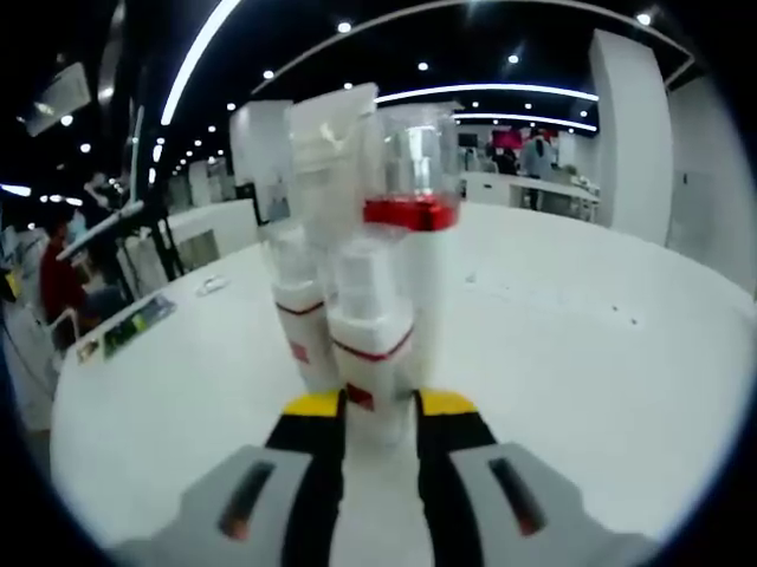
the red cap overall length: 1.4 inches.
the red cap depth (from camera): 3.2 inches.
